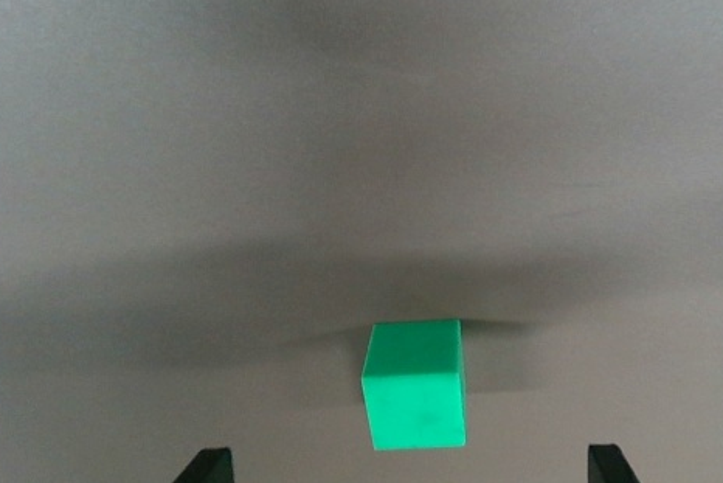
The green cube lies at roughly 21.2 cm from the camera.
The width of the green cube is 3.7 cm.
